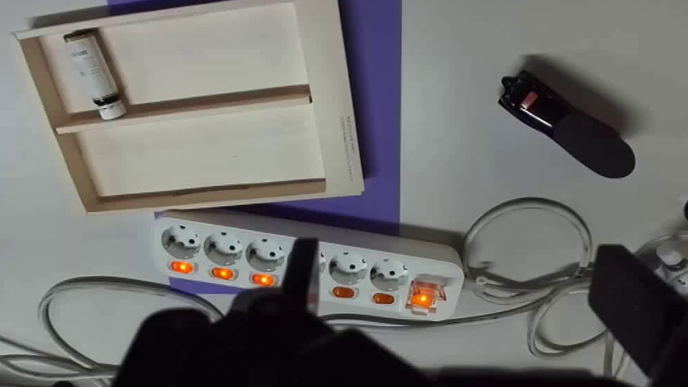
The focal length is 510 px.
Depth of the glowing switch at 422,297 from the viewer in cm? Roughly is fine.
The depth is 52 cm.
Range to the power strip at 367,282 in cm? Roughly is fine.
That's 52 cm.
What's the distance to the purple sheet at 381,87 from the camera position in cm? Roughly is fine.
Approximately 47 cm.
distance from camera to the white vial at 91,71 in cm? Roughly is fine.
45 cm, roughly.
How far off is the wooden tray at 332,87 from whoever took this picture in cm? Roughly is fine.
Around 46 cm.
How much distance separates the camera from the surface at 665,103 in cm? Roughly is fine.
About 46 cm.
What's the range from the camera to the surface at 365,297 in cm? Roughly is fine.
53 cm or so.
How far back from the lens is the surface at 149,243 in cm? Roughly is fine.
About 56 cm from the camera.
